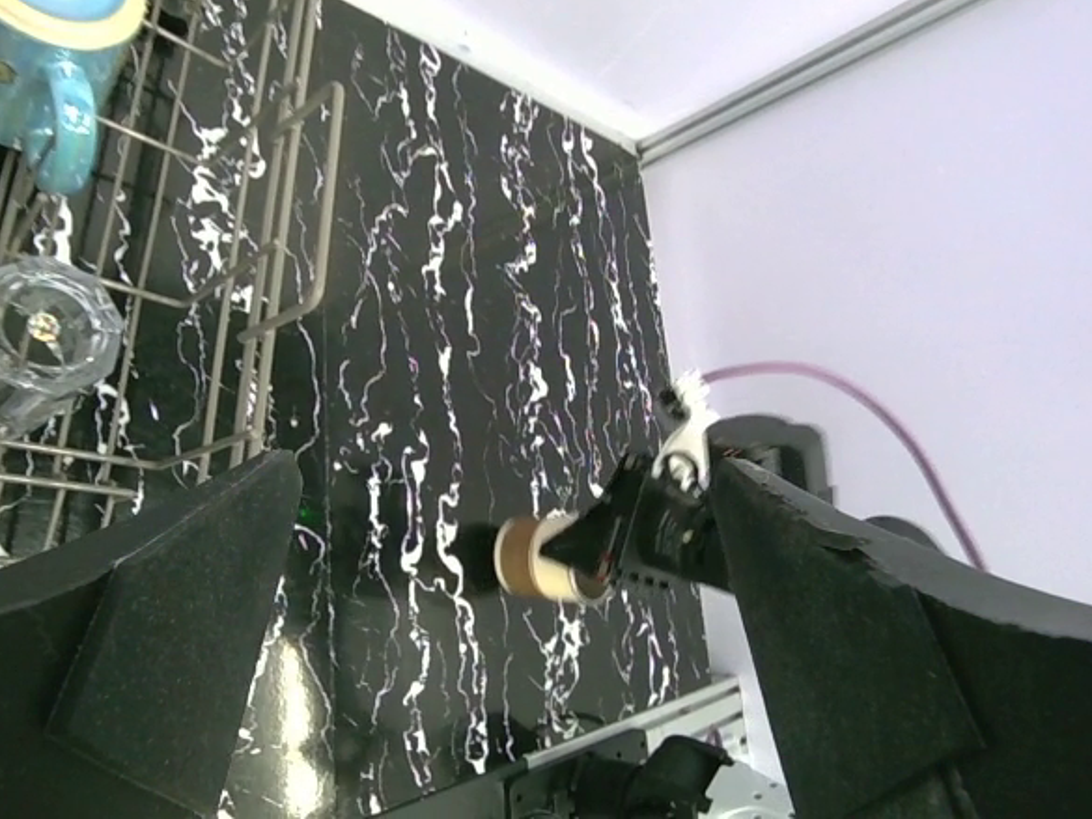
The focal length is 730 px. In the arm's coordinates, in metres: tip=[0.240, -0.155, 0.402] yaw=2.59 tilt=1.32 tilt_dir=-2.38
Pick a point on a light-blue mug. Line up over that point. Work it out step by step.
Light-blue mug: at (40, 2)
Going straight down, the gripper lands at: (20, 570)
Error right in the image: about -0.078 m, ignoring height (the point only appears right of the landing spot because of the viewpoint)
Error up in the image: about 0.245 m
Image right, in the arm's axes = (cos(yaw), sin(yaw)) = (cos(2.59), sin(2.59)) = (-0.852, 0.524)
Image up, in the arm's axes = (-sin(yaw), cos(yaw)) = (-0.524, -0.852)
Move = error right * image right + error up * image up = -0.078 * (-0.852, 0.524) + 0.245 * (-0.524, -0.852) = (-0.062, -0.250) m
Goal = tip + move = (0.240, -0.155) + (-0.062, -0.250) = (0.178, -0.405) m
Distance to move = sqrt((-0.062)^2 + (-0.250)^2) = 0.258 m
Already lined up (within 0.02 m)? 0.258 >= 0.02, so no
